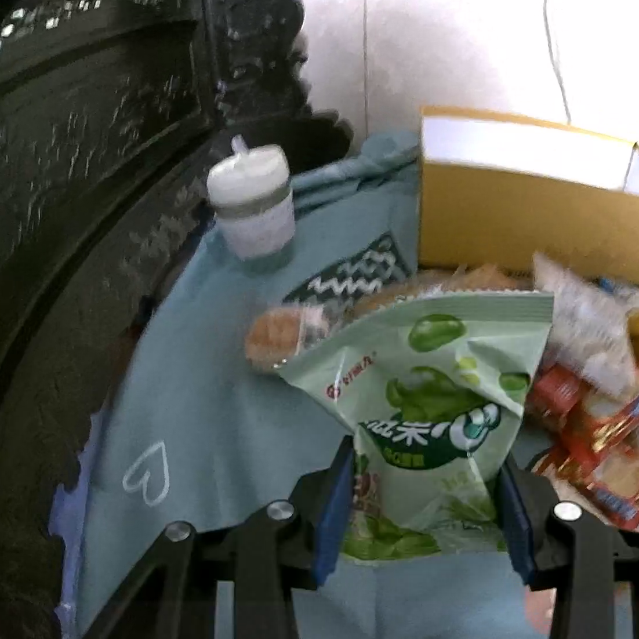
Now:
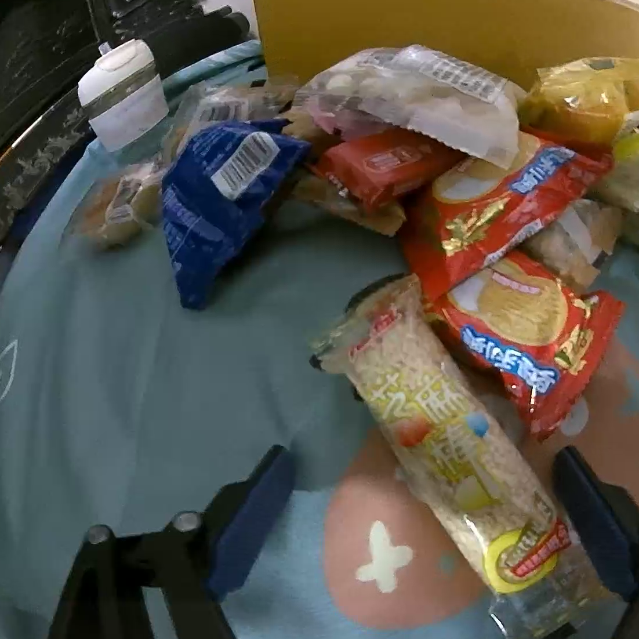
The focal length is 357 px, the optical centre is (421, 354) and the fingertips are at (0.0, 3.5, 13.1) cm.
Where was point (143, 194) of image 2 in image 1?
[325, 345]
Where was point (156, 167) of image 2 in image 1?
[326, 315]
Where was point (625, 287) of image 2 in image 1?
out of view
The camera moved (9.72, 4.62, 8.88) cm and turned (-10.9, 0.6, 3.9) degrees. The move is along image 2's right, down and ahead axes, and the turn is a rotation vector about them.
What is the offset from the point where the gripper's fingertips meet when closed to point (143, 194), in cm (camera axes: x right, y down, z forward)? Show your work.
Match in image 1: (325, 345)
Lens distortion: too large to triangulate
Estimated depth ~ 14.9 cm
Right of the camera ~ -16.7 cm
Down from the camera ~ -9.6 cm
From the fingertips = (right, down, depth) - fingertips = (-16.7, -9.6, 14.9) - (0.0, 3.5, 13.1) = (-16.7, -13.1, 1.8) cm
Between the fingers? no
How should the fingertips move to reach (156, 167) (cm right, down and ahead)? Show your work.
Match in image 1: (326, 315)
Lens distortion: too large to triangulate
Estimated depth ~ 15.5 cm
Right of the camera ~ -16.7 cm
Down from the camera ~ -11.8 cm
From the fingertips = (right, down, depth) - fingertips = (-16.7, -11.8, 15.5) - (0.0, 3.5, 13.1) = (-16.7, -15.3, 2.4) cm
Between the fingers? no
